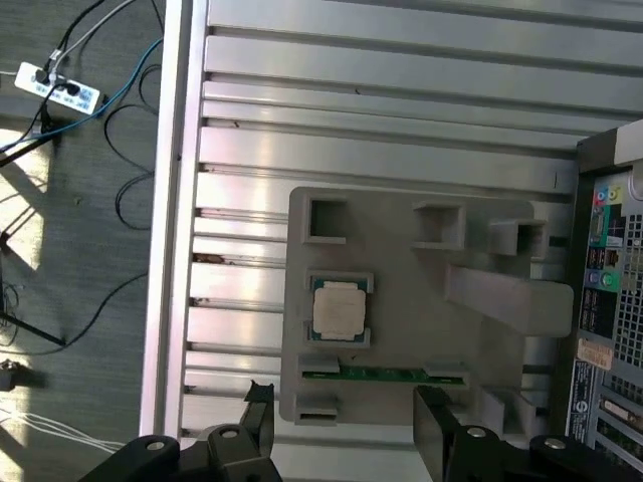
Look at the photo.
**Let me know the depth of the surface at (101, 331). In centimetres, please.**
The distance from the camera to the surface at (101, 331) is 117.9 centimetres.

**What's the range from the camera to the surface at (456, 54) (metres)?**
The surface at (456, 54) lies at roughly 0.353 metres from the camera.

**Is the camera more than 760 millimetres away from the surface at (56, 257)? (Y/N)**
Y

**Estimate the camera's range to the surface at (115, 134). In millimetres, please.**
The surface at (115, 134) has a depth from the camera of 1154 millimetres.

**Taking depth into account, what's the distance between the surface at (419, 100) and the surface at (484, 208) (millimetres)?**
The surface at (419, 100) and the surface at (484, 208) are 111 millimetres apart.

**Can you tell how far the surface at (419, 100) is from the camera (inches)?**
The surface at (419, 100) sits 13.9 inches from the camera.

